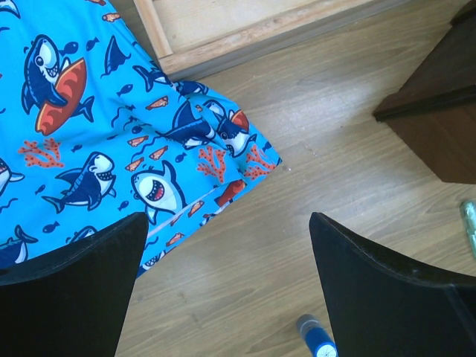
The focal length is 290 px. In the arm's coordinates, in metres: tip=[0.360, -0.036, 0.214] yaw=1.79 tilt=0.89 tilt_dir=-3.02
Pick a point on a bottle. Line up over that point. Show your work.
Bottle: pixel (317, 341)
Where the gripper would land: (215, 199)
Gap right in the image ≈ 0.108 m
Gap up in the image ≈ -0.153 m
Image right, in the arm's axes = (cos(yaw), sin(yaw)) = (cos(1.79), sin(1.79)) = (-0.217, 0.976)
Image up, in the arm's axes = (-sin(yaw), cos(yaw)) = (-0.976, -0.217)
Move = gap right * image right + gap up * image up = 0.108 * (-0.217, 0.976) + (-0.153) * (-0.976, -0.217) = (0.126, 0.139) m
Goal = tip + move = (0.360, -0.036) + (0.126, 0.139) = (0.486, 0.103) m
Length of the move = sqrt(0.126^2 + 0.139^2) = 0.188 m
Lined up already (within 0.02 m)? 0.188 >= 0.02, so no
